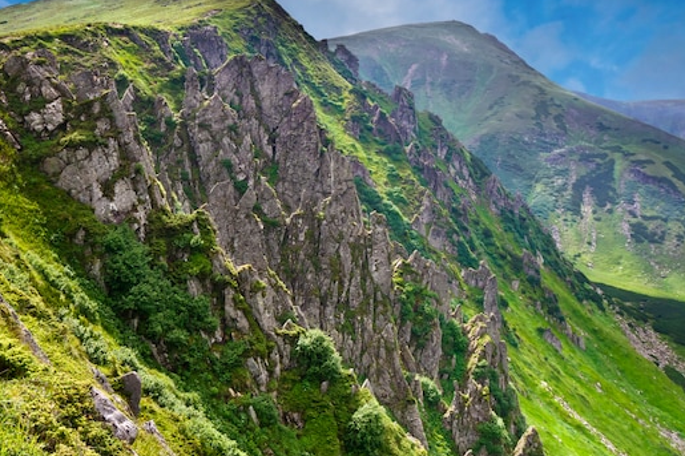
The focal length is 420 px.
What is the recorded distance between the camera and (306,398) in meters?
41.4

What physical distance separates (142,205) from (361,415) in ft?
103

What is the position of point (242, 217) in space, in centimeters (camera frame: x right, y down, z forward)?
(-1732, -180, 7243)

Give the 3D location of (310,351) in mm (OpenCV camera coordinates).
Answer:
(-3413, 13089, 44195)

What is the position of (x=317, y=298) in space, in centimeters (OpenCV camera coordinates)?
(-451, 1242, 7357)

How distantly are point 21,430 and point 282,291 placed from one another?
134 ft

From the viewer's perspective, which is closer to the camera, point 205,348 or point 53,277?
point 53,277

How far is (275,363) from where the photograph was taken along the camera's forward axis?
42535 mm

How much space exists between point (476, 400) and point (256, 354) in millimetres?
45750

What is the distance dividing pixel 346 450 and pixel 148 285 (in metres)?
23.9

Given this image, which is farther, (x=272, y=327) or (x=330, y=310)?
(x=330, y=310)

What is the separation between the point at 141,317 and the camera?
1440 inches

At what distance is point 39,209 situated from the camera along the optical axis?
1474 inches

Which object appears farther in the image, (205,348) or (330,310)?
(330,310)

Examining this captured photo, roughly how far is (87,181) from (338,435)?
115 ft

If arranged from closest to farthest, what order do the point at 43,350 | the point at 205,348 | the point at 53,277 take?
the point at 43,350
the point at 53,277
the point at 205,348

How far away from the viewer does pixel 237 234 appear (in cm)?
7103

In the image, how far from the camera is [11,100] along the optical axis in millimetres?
45124

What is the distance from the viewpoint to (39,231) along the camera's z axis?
35800 millimetres

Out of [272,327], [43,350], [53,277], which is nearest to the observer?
[43,350]

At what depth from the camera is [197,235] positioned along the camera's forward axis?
44.0 m

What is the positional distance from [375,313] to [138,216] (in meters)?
44.2

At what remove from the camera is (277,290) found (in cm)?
5369
